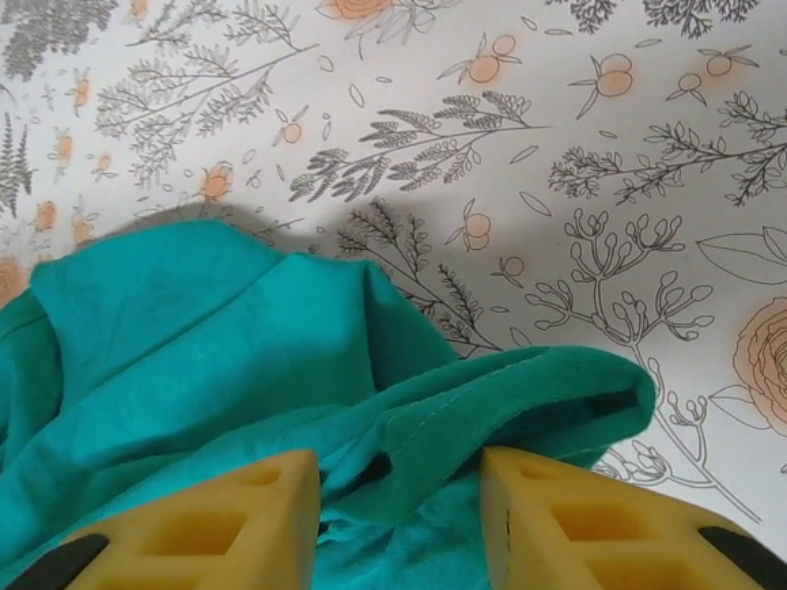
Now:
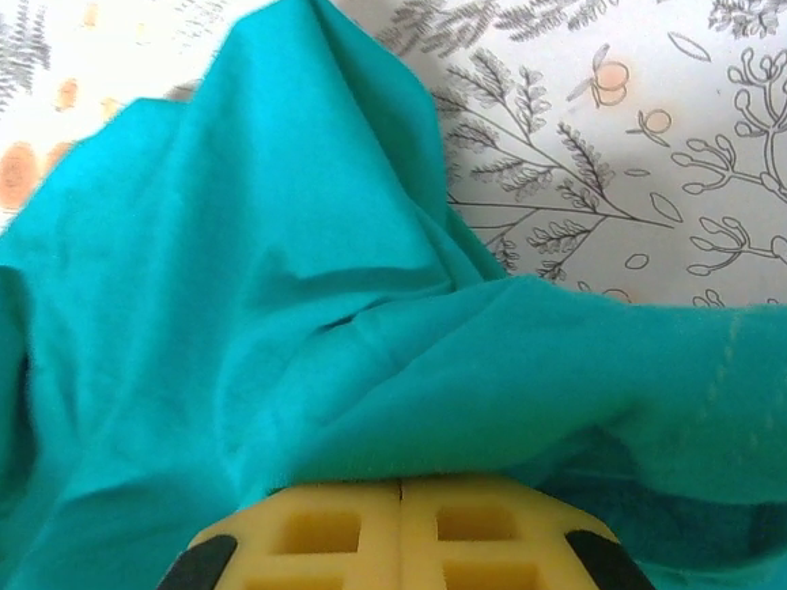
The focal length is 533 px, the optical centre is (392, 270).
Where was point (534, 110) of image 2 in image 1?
[419, 252]
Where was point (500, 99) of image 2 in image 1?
[393, 241]
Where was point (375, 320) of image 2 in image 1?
hidden
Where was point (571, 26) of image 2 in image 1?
[445, 180]
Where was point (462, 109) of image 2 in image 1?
[364, 248]
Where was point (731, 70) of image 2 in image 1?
[567, 225]
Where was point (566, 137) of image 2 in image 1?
[444, 277]
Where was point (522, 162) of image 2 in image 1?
[411, 296]
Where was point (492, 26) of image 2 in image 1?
[385, 176]
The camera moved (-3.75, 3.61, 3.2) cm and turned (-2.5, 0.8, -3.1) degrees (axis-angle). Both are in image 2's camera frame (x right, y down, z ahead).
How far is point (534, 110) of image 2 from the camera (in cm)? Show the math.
In image 1: (419, 252)
Lens distortion: small
Without the rotation = (419, 252) rotated by (2.5, -0.8, 3.1) degrees = (413, 230)
Parallax in x = 413 - 534 = -121 px
Pixels from centre = 413 - 392 = 21 px
Depth = (focal length * move right - pixels from centre * move ahead) / parallax = (533 * (-3.75) - 21 * 3.2) / (-121) = (-1998.75 - 67.2) / (-121) = -2065.95 / (-121) = 17.1 cm
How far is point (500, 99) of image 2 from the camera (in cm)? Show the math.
In image 1: (393, 241)
Lens distortion: small
Without the rotation = (393, 241) rotated by (2.5, -0.8, 3.1) degrees = (388, 218)
Parallax in y = 218 - 99 = 119 px
Pixels from centre = 218 - 270 = -52 px
Depth = (focal length * move down - pixels from centre * move ahead) / parallax = (533 * 3.61 - (-52) * 3.2) / 119 = (1924.13 - (-166.4)) / 119 = 2090.53 / 119 = 17.6 cm
